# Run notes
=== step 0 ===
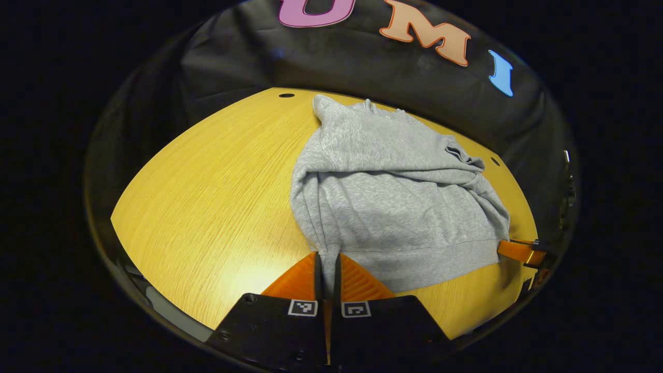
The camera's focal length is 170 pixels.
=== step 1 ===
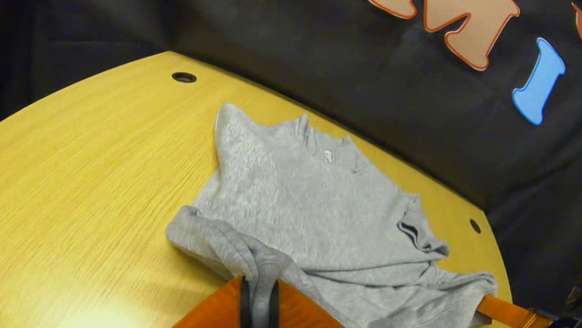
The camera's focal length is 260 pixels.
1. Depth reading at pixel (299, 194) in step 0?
Maybe 17.6 centimetres.
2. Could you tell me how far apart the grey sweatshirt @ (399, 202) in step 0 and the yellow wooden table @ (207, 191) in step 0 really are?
Just about 24.9 centimetres.
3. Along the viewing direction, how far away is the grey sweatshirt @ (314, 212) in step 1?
Around 29.5 centimetres.
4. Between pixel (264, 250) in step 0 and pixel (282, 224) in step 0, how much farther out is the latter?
Roughly 2.2 centimetres farther from the camera.
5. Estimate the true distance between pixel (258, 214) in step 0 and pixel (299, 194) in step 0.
Roughly 5.3 centimetres.
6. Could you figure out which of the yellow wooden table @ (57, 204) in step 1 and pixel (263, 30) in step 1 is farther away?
Pixel (263, 30) in step 1, I'd say.
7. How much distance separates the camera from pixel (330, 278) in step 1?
Roughly 23.3 centimetres from the viewpoint.
